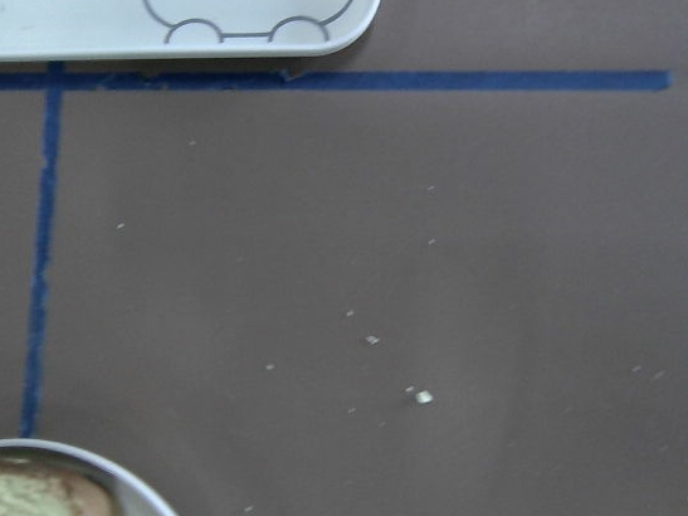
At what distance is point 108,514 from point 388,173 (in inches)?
8.63

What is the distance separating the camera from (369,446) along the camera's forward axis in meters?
0.298

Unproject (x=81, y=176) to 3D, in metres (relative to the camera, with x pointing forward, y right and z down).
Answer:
(0.320, -0.143, -0.044)

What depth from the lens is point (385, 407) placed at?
0.977ft

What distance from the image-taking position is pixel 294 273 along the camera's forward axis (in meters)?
0.306

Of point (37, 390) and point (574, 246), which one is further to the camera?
point (37, 390)

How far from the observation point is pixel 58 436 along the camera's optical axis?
315 millimetres

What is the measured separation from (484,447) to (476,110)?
172 millimetres

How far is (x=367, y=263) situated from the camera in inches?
11.88

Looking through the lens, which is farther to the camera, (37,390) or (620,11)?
(37,390)

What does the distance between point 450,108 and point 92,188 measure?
0.197m

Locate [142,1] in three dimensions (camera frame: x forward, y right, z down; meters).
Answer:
(0.318, -0.109, -0.139)

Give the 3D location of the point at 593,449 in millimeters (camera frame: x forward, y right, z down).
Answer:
(286, 124, 95)

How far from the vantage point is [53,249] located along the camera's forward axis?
320 mm

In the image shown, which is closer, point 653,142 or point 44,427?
point 653,142

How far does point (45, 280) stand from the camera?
0.320m

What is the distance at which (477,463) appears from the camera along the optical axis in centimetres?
29.2

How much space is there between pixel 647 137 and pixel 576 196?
1.82 inches

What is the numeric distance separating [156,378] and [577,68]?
272 millimetres

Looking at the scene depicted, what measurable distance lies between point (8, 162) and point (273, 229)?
0.154m

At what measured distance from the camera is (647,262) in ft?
0.943
